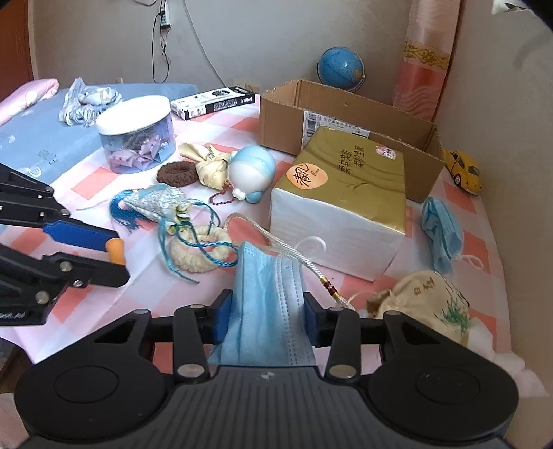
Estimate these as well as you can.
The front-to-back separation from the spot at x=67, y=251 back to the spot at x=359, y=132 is 2.3 inches.
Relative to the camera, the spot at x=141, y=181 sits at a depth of 10.7 inches.
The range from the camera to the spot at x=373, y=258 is 6.8 inches.
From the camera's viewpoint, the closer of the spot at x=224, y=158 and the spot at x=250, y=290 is the spot at x=250, y=290.
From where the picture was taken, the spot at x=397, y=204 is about 6.6 inches away.
